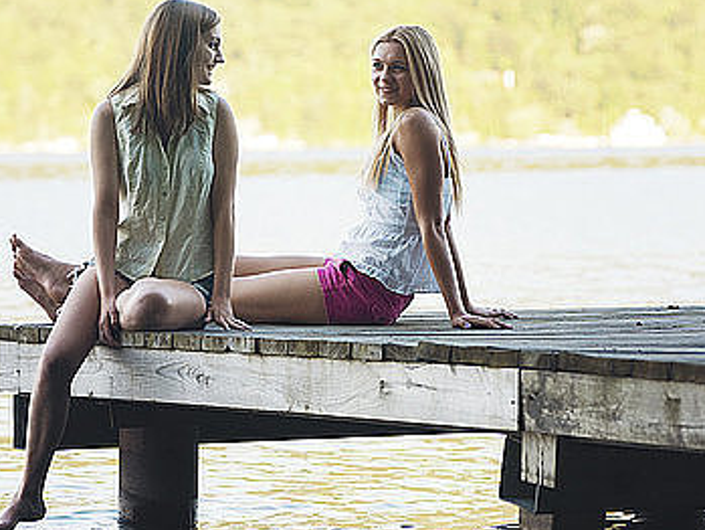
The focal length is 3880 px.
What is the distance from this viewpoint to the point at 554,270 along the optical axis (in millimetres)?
55074

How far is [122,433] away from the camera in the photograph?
15.5 meters

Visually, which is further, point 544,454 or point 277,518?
point 277,518

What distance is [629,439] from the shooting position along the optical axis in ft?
36.1

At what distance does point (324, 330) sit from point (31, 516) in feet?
3.98

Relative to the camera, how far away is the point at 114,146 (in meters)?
13.5

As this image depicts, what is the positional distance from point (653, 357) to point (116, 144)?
9.91 ft

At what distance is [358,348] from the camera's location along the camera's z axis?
12325 millimetres

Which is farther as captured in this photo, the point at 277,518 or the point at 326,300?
the point at 277,518

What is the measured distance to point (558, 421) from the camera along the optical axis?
37.1ft

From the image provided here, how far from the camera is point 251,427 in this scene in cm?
1560

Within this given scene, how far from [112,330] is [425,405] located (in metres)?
1.93

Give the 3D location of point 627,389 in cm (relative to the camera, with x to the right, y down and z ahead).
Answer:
(78, 35, 1099)

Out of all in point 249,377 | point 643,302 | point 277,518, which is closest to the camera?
point 249,377

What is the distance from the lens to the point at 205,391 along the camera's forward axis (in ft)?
43.1

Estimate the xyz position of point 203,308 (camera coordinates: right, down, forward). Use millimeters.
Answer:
(-525, 153, 13614)

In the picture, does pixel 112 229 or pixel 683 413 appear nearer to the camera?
pixel 683 413

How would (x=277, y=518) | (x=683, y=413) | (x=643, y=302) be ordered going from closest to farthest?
1. (x=683, y=413)
2. (x=277, y=518)
3. (x=643, y=302)

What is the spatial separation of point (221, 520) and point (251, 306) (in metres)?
2.51

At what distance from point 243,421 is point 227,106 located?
2.37 metres

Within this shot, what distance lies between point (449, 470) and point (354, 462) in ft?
2.46

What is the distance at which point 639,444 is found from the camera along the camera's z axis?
1097cm

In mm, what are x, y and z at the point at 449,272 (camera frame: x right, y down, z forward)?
(336, 24, 13443)
